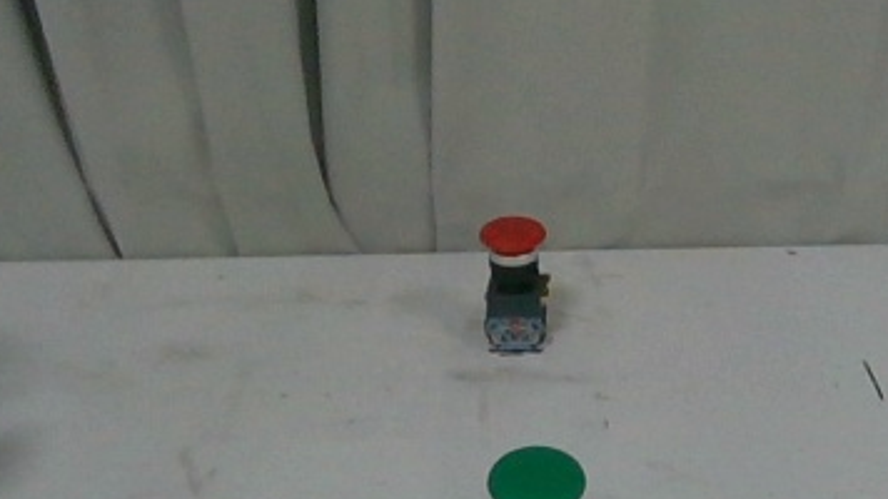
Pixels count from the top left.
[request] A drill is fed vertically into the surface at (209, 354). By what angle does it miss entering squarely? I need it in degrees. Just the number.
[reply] 0
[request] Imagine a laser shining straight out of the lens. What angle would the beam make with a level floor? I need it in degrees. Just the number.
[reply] 28
